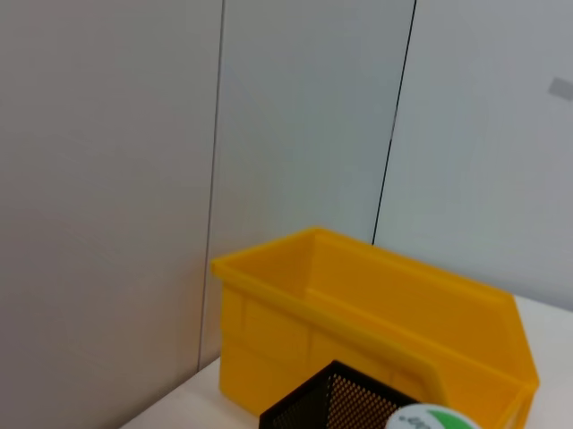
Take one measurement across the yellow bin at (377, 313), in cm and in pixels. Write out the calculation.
Real size ≈ 22.8 cm
Edge pixels: (221, 319), (524, 334)
Size in pixels = √((524 − 221)² + (334 − 319)²) = 303 px
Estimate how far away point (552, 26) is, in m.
0.650
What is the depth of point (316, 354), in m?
0.372
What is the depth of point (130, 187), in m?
0.364
